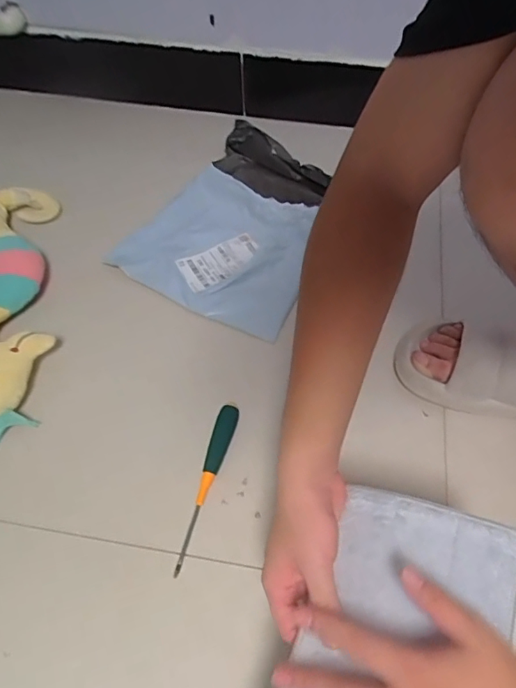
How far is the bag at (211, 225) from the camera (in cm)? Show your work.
Opposite edges: (280, 144), (185, 308)
Actual span ≈ 30.1 cm
Span in pixels = √((280 − 185)² + (308 − 144)²) = 190 px
Focal length ≈ 490 px
Distance = focal length × actual span ÷ span in pixels = 490 × 30.1 ÷ 190 = 77.6 cm
